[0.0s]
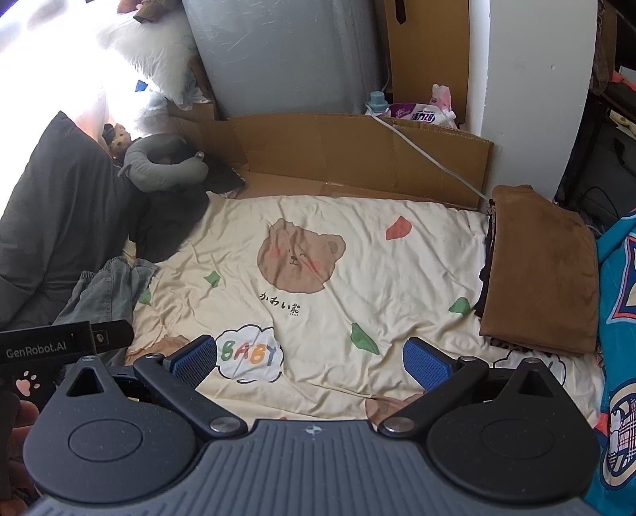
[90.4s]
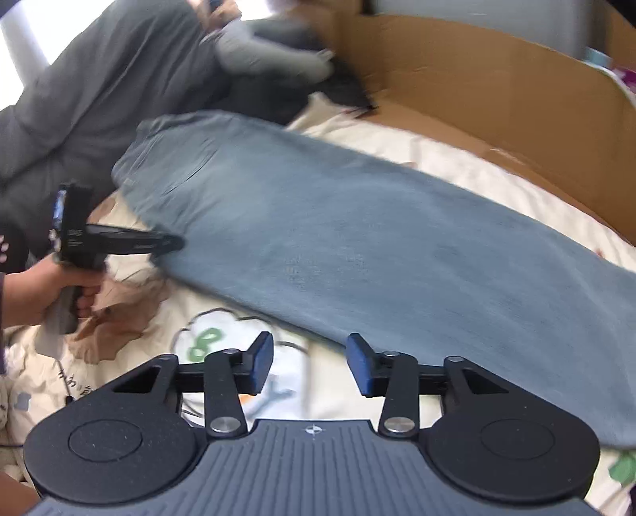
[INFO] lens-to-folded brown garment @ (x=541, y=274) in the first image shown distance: 45.0cm
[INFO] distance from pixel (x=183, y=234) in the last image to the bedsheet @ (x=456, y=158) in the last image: 43.5cm
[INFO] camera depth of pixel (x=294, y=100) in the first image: 72.5cm
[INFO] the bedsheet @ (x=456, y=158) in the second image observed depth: 40.5cm
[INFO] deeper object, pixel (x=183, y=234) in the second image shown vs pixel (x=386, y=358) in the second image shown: pixel (x=183, y=234) in the second image shown
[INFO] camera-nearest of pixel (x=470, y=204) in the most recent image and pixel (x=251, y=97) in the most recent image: pixel (x=470, y=204) in the most recent image
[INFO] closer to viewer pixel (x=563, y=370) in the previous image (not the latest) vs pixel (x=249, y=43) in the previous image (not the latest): pixel (x=563, y=370) in the previous image (not the latest)
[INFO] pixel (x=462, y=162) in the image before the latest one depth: 60.6cm
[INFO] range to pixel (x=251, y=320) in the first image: 62.7cm
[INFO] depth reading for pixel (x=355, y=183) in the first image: 84.0cm
